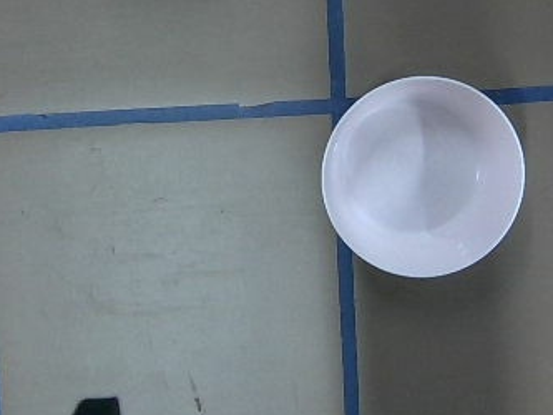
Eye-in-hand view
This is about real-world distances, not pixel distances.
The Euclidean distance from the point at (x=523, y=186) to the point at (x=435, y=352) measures 124 millimeters.
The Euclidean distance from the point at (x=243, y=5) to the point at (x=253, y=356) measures 231 millimeters.
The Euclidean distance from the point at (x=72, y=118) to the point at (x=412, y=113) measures 218 millimeters.
